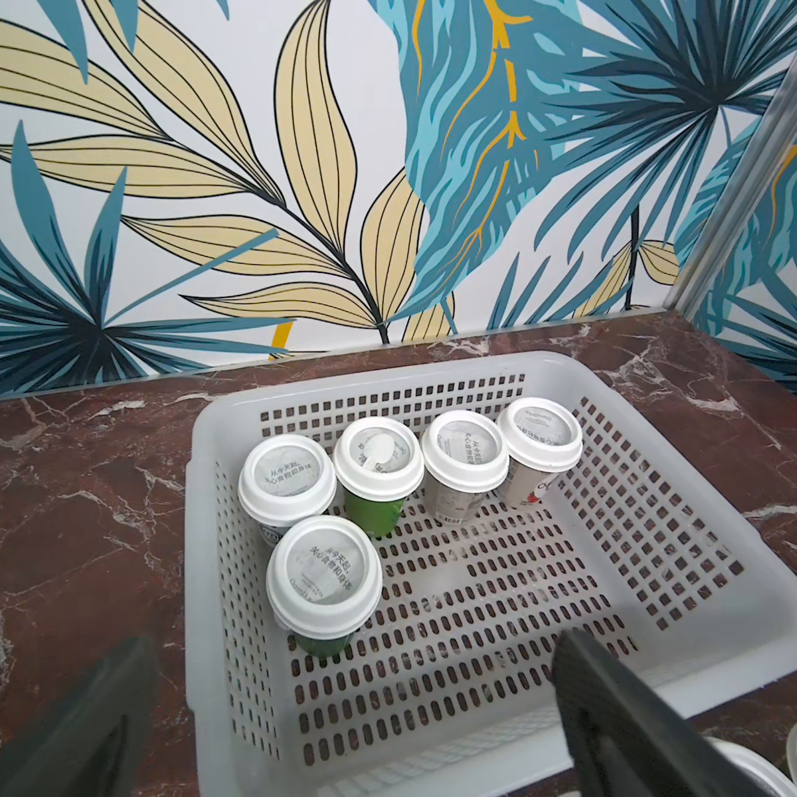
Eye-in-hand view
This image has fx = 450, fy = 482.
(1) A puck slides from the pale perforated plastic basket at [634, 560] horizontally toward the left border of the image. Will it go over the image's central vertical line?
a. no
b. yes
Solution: b.
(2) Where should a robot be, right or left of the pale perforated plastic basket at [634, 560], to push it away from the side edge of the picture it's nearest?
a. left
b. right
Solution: b.
